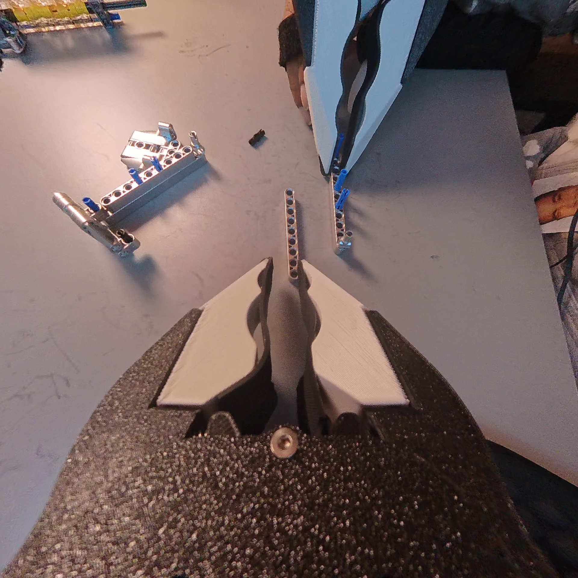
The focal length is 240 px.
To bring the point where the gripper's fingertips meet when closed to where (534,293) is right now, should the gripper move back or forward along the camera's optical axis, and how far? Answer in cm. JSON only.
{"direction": "forward", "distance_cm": 2.4}

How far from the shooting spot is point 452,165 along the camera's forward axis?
0.681 feet

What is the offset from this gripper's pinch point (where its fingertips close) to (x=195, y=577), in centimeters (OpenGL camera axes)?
(-1.4, -5.8, 11.6)

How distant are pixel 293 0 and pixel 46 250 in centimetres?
21.4

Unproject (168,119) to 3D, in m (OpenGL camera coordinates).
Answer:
(-0.100, 0.140, -0.200)

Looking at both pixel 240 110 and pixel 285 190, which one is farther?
pixel 240 110

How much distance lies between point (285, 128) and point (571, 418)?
0.29 m

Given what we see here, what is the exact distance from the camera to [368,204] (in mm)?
190

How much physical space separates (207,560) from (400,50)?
0.23 m

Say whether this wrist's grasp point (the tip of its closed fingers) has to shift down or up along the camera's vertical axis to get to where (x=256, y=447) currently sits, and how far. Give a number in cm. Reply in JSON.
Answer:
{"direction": "down", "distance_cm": 4.8}

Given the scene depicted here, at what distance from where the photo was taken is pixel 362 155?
20.4cm

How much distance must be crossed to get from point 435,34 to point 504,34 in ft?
0.24

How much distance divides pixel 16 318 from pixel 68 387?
0.06 meters

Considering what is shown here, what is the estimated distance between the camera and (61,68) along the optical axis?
0.21 metres

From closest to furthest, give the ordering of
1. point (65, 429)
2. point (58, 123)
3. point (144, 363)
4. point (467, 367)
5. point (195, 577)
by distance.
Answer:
point (195, 577) → point (144, 363) → point (65, 429) → point (467, 367) → point (58, 123)

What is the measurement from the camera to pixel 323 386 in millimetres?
69

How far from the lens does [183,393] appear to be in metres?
0.07

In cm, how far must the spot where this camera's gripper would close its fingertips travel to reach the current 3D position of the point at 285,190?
6.8

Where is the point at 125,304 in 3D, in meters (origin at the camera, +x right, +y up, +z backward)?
(-0.104, -0.010, -0.154)

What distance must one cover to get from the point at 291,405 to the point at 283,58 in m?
0.25

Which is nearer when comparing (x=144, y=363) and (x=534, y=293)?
(x=144, y=363)

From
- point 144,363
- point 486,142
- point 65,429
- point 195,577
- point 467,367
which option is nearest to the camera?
point 195,577

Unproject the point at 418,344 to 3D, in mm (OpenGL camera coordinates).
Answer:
(86, -37, -160)

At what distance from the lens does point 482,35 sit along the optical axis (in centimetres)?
23.2

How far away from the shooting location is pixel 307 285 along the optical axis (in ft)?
0.39

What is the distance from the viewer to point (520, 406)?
0.501ft

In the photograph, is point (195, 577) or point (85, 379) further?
point (85, 379)
